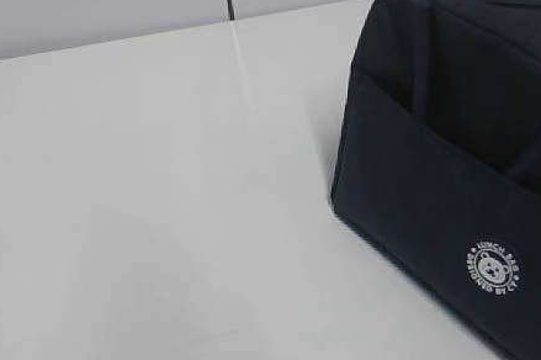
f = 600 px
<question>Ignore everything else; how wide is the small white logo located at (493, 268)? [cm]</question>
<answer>3.2 centimetres</answer>
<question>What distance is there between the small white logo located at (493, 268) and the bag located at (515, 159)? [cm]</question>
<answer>7.0 centimetres</answer>
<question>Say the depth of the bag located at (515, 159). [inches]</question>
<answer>12.4 inches</answer>
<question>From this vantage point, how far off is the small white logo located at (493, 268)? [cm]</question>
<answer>35.3 centimetres</answer>
